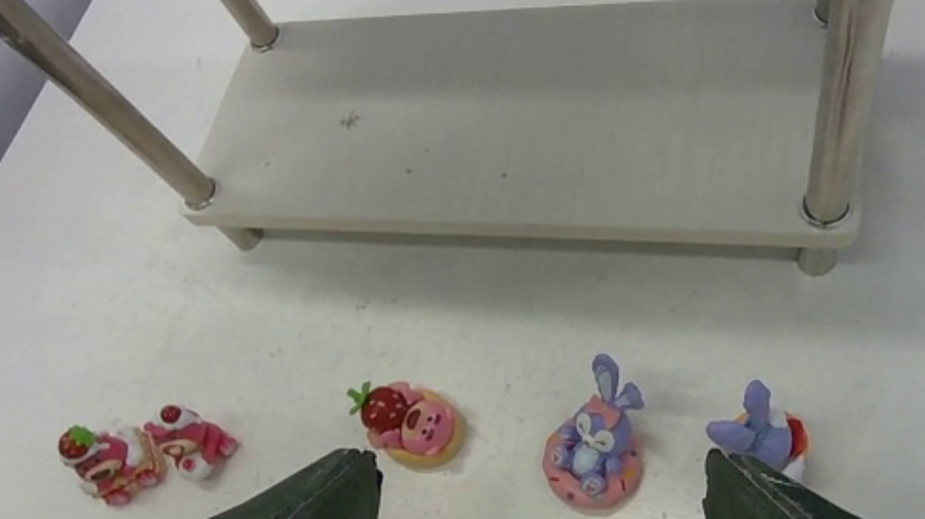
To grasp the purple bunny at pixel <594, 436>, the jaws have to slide right.
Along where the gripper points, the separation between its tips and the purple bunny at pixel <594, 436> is 16.5 cm.
